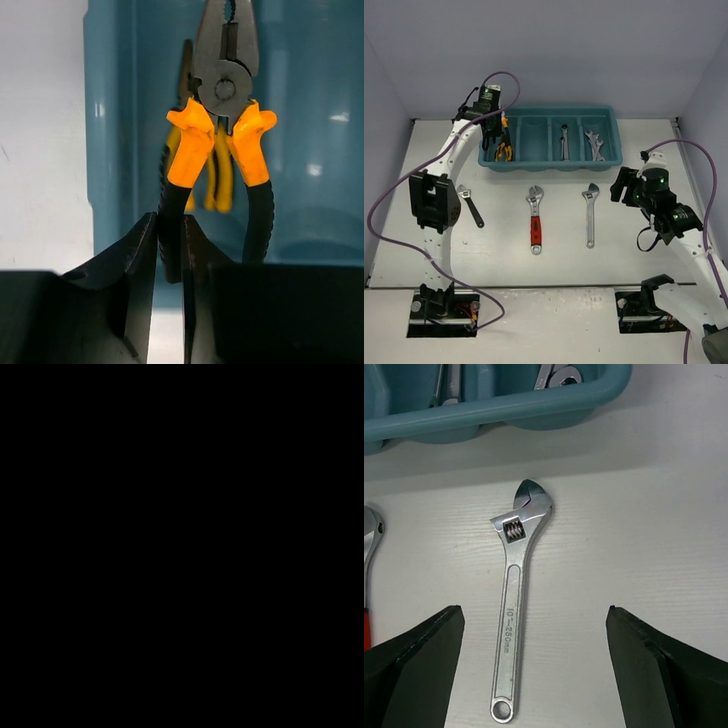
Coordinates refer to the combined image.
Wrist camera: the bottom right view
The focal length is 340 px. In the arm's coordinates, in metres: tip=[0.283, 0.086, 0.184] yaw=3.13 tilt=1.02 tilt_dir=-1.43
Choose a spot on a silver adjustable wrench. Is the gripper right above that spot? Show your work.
Silver adjustable wrench: at (511, 593)
Where the gripper would land: (581, 614)
Gap right in the picture ≈ -0.069 m
Gap up in the picture ≈ 0.021 m
Picture right, in the arm's axes = (cos(yaw), sin(yaw)) = (cos(3.13), sin(3.13)) = (-1.000, 0.012)
Picture up, in the arm's axes = (-sin(yaw), cos(yaw)) = (-0.012, -1.000)
Move = gap right · picture right + gap up · picture up = -0.069 · (-1.000, 0.012) + 0.021 · (-0.012, -1.000) = (0.069, -0.022) m
Goal = tip + move = (0.283, 0.086) + (0.069, -0.022) = (0.352, 0.064) m
Distance to move = √(0.069² + (-0.022)²) = 0.072 m
Lined up (within 0.02 m)? 0.072 ≥ 0.02, so no
